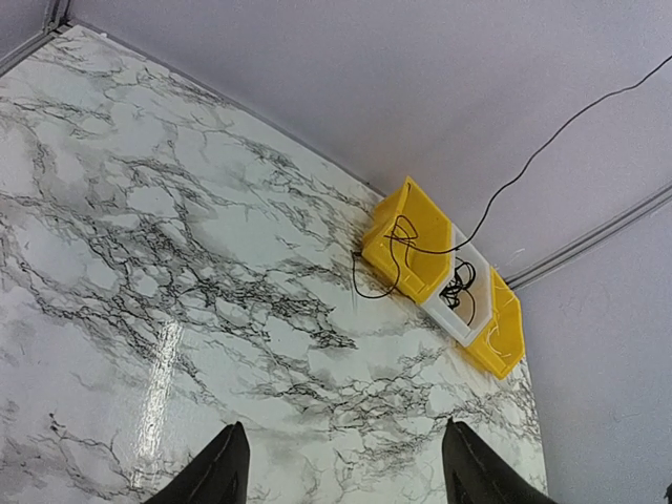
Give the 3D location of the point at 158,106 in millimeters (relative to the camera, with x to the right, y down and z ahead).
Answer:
(-245, -202, 396)

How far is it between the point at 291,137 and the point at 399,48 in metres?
0.227

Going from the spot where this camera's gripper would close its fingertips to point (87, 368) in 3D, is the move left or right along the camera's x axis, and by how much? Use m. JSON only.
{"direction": "left", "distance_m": 0.204}

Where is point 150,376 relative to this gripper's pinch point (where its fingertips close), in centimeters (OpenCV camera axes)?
(-16.3, 4.5, 16.4)

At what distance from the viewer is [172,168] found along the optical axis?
372 millimetres

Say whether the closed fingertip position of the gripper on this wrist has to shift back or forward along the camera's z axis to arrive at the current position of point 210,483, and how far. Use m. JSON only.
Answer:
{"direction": "back", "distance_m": 0.028}

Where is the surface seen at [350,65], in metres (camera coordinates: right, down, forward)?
(0.011, -0.294, 0.484)

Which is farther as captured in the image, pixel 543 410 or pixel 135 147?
pixel 543 410

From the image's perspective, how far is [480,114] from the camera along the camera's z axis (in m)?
0.544

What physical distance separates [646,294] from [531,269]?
0.331m

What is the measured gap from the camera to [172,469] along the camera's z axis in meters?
0.228

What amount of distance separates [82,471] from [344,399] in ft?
0.909

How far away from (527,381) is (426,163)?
545mm

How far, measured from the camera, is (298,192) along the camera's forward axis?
1.643 feet

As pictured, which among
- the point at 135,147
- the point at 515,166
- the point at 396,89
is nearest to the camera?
the point at 135,147

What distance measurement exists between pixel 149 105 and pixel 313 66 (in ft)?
0.814

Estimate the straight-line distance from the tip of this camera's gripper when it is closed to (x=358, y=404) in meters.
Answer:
0.314

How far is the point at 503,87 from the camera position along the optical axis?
497 mm

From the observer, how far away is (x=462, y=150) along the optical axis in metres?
0.604

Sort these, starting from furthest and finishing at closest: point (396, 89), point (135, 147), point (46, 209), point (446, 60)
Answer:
point (396, 89)
point (446, 60)
point (135, 147)
point (46, 209)

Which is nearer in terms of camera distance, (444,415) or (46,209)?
(46,209)

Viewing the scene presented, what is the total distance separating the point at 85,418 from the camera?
204 mm

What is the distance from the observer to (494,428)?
539 mm

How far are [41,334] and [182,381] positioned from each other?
129 millimetres

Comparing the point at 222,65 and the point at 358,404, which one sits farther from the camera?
the point at 222,65

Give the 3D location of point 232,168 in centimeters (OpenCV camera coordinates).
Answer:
(-14.3, -11.8, 43.6)

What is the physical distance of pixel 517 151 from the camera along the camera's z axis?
597 mm
